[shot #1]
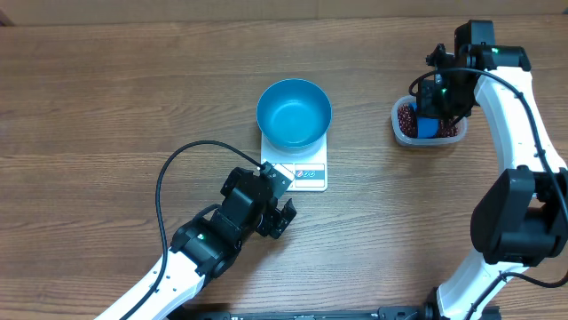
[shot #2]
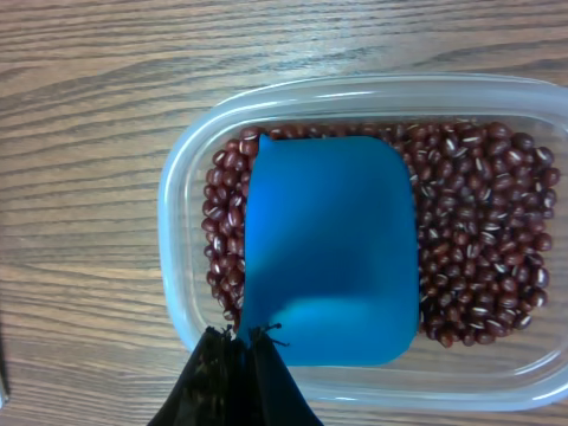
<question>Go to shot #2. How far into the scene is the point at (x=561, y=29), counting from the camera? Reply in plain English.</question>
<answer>Around 181 mm.</answer>
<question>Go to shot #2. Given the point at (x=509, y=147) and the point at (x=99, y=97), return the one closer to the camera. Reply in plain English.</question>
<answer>I'd say the point at (x=509, y=147).</answer>
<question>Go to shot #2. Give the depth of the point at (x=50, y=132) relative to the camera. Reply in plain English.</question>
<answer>Depth: 209 mm.</answer>
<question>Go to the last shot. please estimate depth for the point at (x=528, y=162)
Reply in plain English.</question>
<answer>Close to 152 mm.</answer>
